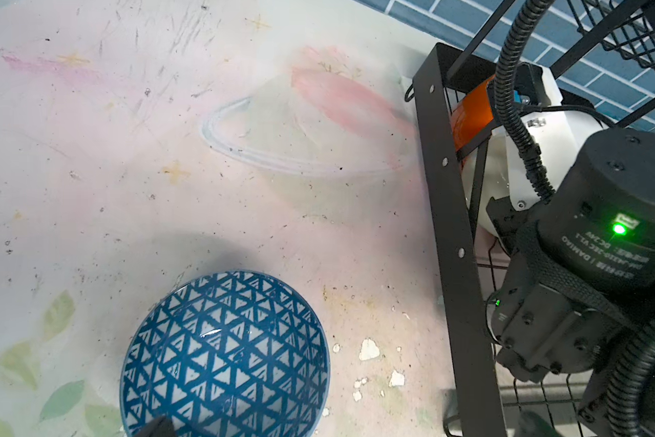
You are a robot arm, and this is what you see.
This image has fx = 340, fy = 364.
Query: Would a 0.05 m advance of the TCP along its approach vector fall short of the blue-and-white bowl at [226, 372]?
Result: yes
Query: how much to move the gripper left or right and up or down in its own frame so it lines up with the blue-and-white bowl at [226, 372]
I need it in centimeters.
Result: left 8.3, down 11.1
